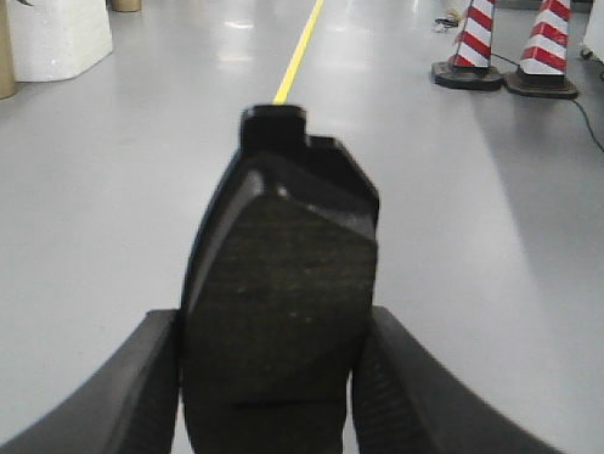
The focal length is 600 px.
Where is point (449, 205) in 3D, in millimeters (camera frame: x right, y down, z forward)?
(486, -74, 2025)

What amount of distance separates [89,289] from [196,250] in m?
1.527

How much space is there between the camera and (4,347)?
1393 millimetres

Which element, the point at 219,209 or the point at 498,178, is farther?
the point at 498,178

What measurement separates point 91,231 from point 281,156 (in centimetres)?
178.2

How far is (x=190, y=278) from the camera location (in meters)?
0.123

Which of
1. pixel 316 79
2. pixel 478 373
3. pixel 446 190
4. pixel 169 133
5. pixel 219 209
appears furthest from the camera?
pixel 316 79

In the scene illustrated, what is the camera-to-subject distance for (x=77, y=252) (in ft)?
5.531

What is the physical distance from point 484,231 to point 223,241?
1.867 m

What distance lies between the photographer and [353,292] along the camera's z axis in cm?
11.3

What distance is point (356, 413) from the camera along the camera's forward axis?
124mm

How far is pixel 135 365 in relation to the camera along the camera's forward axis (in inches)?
4.01

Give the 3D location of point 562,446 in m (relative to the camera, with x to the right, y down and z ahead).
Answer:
(0.595, 0.502, 1.450)

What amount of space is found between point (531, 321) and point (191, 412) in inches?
71.68

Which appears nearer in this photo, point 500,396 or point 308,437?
point 308,437

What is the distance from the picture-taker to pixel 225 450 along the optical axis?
13.2 cm

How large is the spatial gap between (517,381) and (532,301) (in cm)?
21.0

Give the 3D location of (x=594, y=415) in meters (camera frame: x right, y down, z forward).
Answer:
(0.705, 0.454, 1.526)

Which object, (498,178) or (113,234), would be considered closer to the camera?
(113,234)

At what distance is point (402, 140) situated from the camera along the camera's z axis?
2.484 meters

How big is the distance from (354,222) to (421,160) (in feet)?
7.456

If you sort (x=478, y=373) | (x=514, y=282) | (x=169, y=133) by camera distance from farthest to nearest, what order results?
(x=169, y=133)
(x=514, y=282)
(x=478, y=373)

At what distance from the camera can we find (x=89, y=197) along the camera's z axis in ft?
6.440
